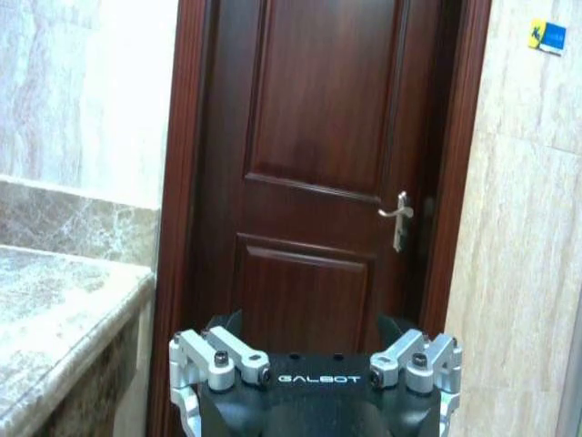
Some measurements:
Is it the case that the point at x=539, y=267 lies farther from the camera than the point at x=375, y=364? yes
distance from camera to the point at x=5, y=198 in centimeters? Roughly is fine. 71
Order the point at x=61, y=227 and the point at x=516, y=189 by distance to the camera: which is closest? point at x=61, y=227
